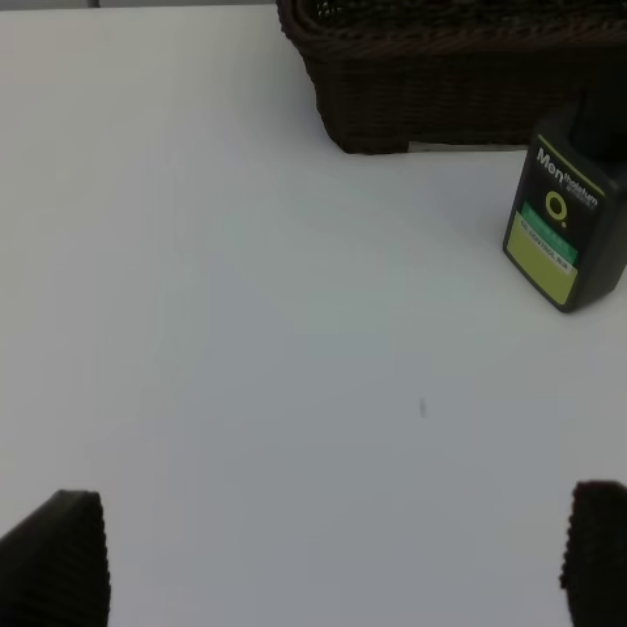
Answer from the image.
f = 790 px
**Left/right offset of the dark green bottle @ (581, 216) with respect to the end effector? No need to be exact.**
13 cm right

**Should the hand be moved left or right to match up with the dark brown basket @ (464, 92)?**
Right

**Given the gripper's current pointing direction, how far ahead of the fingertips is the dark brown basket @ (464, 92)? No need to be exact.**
Around 39 cm

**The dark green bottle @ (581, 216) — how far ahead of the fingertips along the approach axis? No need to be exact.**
Around 27 cm

